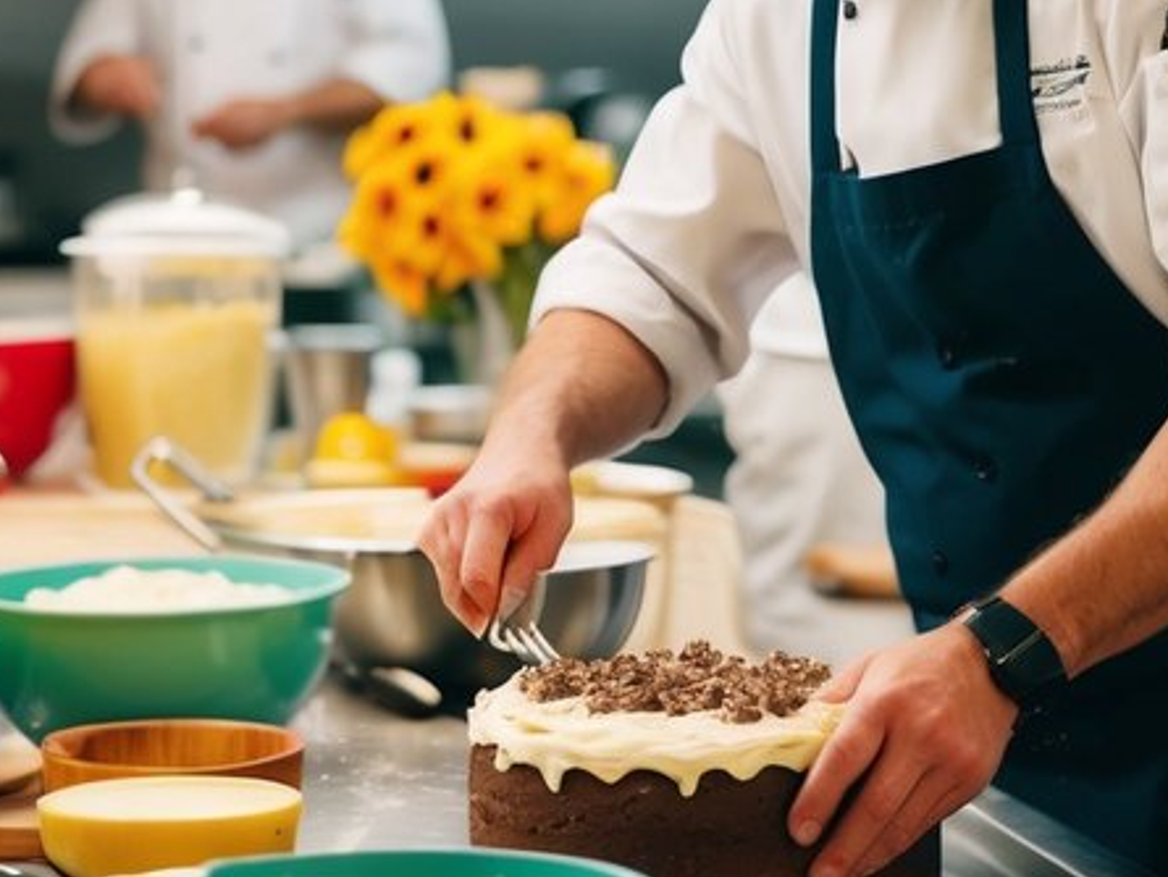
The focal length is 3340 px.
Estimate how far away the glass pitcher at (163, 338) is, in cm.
338.1
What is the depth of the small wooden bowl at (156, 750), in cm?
205.3
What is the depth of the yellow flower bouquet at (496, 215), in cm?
361.1
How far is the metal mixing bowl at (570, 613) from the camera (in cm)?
252.5
